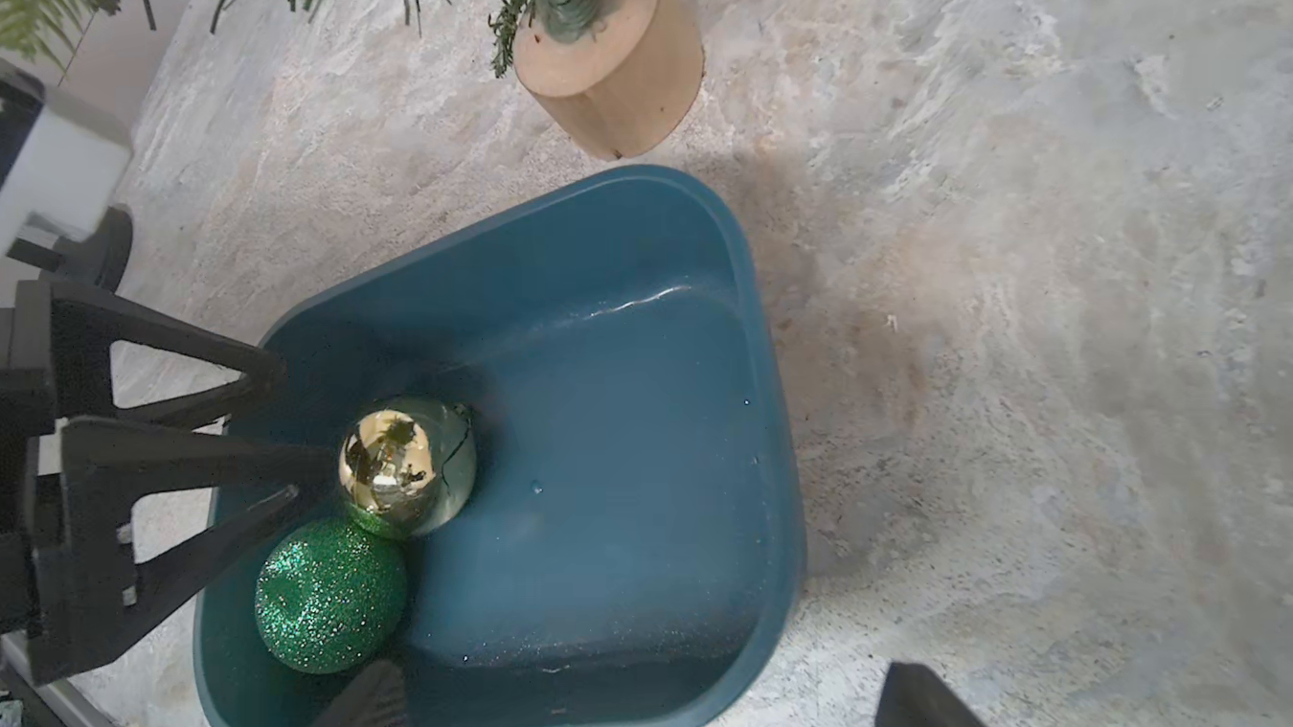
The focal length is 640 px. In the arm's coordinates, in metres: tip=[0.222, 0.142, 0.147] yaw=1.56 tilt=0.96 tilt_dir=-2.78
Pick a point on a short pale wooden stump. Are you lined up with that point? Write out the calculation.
Short pale wooden stump: pixel (624, 84)
Going straight down, the gripper lands at: (839, 657)
Offset right in the picture ≈ -0.059 m
Offset up in the picture ≈ 0.205 m
Picture right, in the arm's axes = (cos(yaw), sin(yaw)) = (cos(1.56), sin(1.56)) = (0.011, 1.000)
Picture up, in the arm's axes = (-sin(yaw), cos(yaw)) = (-1.000, 0.011)
Move = offset right × picture right + offset up × picture up = -0.059 × (0.011, 1.000) + 0.205 × (-1.000, 0.011) = (-0.206, -0.057) m
New position = tip + move = (0.222, 0.142) + (-0.206, -0.057) = (0.016, 0.085) m
Distance to move = √((-0.206)² + (-0.057)²) = 0.214 m
Lined up (within 0.02 m)? 0.214 ≥ 0.02, so no
